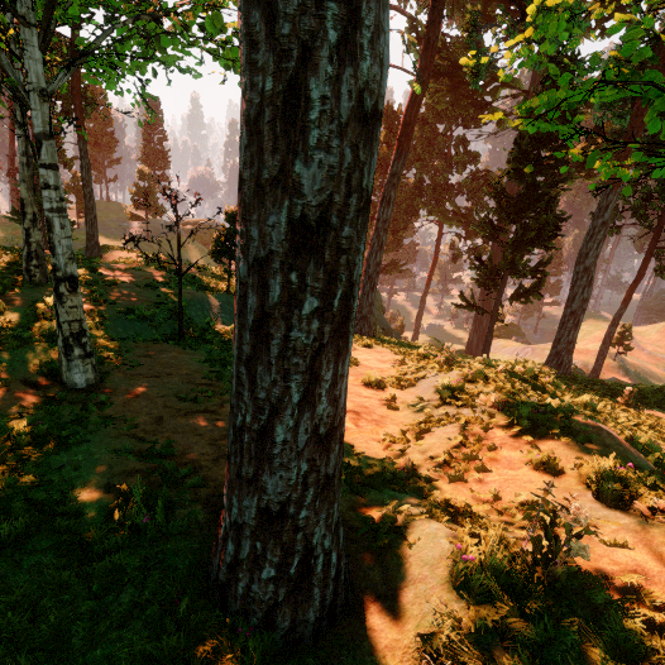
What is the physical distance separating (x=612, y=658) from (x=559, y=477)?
127 inches

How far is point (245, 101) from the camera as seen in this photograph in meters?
2.49

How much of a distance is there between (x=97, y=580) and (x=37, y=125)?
679 cm

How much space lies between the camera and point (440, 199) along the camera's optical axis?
1551 inches

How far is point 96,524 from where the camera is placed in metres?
4.22

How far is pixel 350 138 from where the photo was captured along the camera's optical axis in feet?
8.08

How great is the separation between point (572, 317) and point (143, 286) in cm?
1981

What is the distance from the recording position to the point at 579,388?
18391 mm

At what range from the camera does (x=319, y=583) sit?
3.27 meters

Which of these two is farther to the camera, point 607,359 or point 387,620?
point 607,359

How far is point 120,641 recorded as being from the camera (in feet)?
10.2

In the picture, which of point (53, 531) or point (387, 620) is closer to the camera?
point (387, 620)

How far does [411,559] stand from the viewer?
4.08m

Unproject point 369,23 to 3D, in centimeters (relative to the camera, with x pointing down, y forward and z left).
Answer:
(-173, 239, -20)

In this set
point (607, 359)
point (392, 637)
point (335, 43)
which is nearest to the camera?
point (335, 43)

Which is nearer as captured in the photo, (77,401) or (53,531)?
(53,531)

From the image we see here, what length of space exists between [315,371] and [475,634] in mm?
2526

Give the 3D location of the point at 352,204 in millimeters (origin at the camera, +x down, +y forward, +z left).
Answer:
(-803, 2614, -115)

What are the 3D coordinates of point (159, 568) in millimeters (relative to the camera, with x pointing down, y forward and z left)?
(2361, 3829, 1730)

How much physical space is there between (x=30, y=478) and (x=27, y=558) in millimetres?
1358

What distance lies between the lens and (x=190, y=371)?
9.31 m

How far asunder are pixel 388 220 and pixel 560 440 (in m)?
12.4

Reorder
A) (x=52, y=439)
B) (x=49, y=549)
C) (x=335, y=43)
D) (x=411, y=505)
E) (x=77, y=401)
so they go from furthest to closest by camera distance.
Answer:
(x=77, y=401)
(x=52, y=439)
(x=411, y=505)
(x=49, y=549)
(x=335, y=43)
